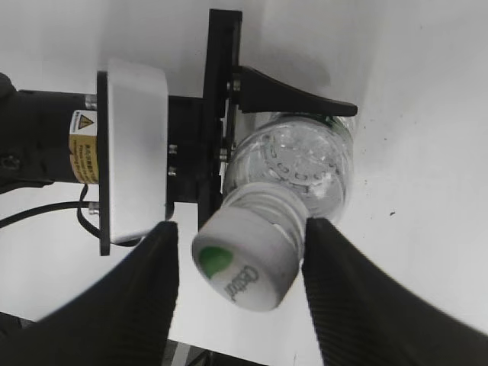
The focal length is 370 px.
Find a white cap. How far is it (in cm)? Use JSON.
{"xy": [245, 257], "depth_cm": 10.6}
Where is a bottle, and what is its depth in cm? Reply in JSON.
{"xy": [232, 244], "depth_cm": 10.7}
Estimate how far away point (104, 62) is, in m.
0.32
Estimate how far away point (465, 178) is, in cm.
25.8
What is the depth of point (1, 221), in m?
0.39
